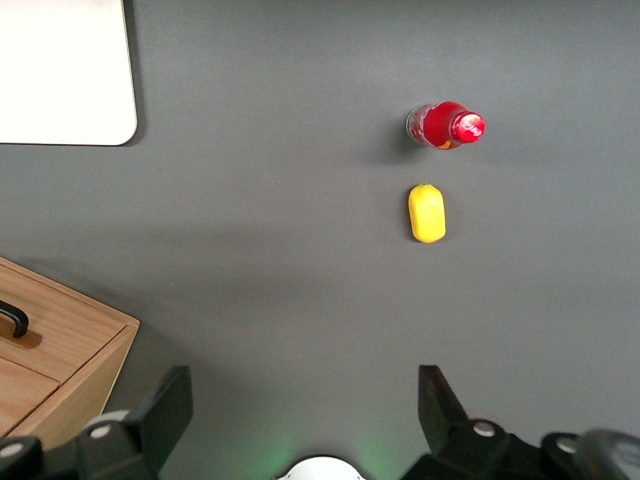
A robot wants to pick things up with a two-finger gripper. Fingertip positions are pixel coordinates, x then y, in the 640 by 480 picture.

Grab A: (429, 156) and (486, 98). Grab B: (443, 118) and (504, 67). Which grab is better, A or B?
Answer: A

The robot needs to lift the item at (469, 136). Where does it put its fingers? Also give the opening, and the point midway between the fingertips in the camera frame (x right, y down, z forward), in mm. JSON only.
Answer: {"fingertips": [[427, 151], [486, 101]], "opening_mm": 70, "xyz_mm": [127, -110, 370]}

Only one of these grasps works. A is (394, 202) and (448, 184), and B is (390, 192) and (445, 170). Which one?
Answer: A

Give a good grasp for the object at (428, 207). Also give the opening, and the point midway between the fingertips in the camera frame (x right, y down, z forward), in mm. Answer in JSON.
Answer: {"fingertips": [[401, 215], [446, 208]], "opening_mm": 63, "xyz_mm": [138, -40, 535]}

